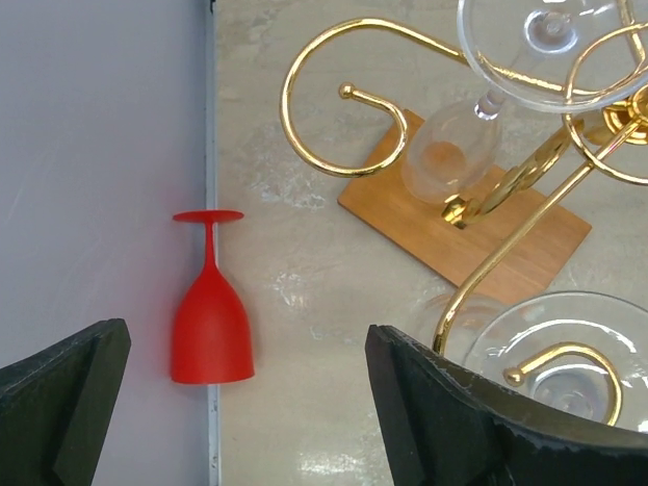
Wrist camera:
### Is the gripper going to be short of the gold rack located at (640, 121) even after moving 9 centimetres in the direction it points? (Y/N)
N.

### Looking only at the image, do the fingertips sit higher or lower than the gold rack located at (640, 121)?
In the image, the fingertips appear lower than the gold rack located at (640, 121).

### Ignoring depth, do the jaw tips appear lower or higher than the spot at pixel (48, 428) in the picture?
In the picture, the jaw tips appear higher than the spot at pixel (48, 428).

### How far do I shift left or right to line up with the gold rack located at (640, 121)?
The left/right gap between the gripper fingers and the gold rack located at (640, 121) measures 5.2 inches right.

